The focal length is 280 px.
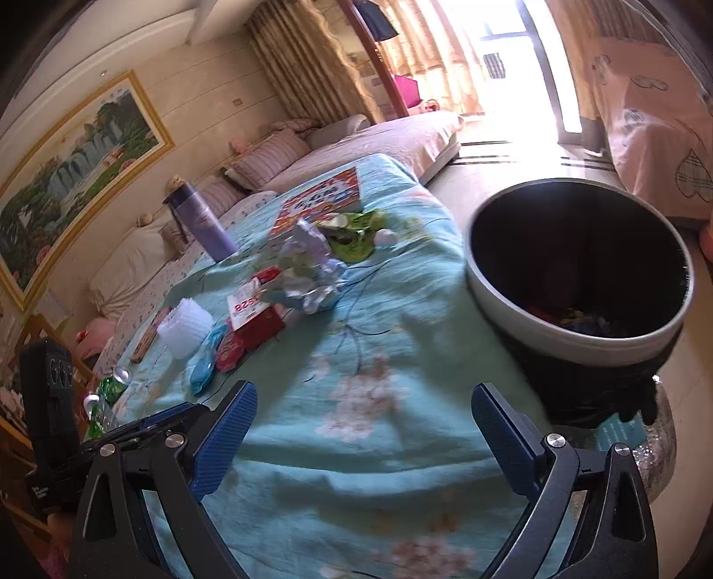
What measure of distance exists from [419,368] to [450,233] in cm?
16.1

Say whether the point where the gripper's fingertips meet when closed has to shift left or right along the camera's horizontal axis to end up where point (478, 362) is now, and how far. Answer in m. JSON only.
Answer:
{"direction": "right", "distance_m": 0.068}

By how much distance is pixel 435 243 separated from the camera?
24.7 cm

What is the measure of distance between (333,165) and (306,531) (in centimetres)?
154.1

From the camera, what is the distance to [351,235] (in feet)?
1.034

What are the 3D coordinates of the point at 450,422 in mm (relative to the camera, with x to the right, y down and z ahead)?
(47, 62, 131)

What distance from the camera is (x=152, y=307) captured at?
1.249 metres

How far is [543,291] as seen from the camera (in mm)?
270

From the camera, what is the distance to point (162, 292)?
52.44 inches

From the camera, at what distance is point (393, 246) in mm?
283

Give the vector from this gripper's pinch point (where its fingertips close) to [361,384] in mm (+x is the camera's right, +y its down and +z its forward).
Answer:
(-2, 19, 58)

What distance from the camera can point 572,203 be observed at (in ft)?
0.680

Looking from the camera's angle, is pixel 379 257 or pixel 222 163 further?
pixel 222 163

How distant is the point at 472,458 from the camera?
0.110 m

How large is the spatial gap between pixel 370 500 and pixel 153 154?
2772 millimetres

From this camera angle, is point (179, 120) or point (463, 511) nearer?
point (463, 511)

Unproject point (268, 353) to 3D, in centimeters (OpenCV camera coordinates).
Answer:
(-9.3, 4.8, 25.8)

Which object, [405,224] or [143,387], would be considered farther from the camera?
[143,387]

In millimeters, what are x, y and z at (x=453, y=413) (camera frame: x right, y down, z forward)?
(50, 58, 136)

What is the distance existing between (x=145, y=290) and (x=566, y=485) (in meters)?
2.265

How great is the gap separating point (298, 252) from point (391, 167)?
1.253 feet

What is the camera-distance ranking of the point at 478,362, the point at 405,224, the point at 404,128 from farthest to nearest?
1. the point at 404,128
2. the point at 405,224
3. the point at 478,362

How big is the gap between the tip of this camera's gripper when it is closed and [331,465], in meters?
0.068

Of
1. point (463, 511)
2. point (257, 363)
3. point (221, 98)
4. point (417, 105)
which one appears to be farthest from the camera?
point (417, 105)

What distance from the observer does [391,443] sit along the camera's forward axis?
0.140 m

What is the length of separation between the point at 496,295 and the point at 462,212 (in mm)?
1210

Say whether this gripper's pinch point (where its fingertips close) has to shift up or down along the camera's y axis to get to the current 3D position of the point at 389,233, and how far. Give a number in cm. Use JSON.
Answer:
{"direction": "up", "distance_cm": 11.1}
